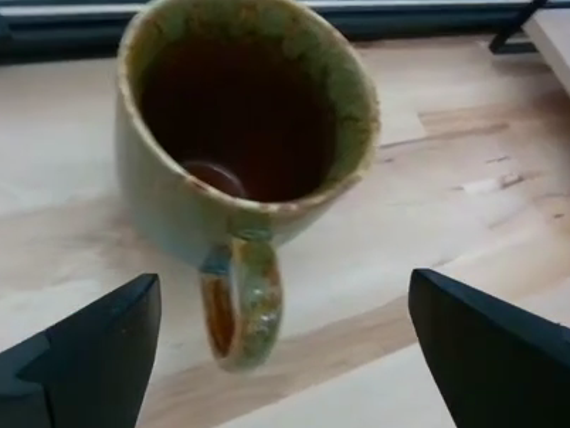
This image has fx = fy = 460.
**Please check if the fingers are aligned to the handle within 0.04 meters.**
yep

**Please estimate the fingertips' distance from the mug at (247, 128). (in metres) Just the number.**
0.145

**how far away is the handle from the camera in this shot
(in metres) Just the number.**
0.150

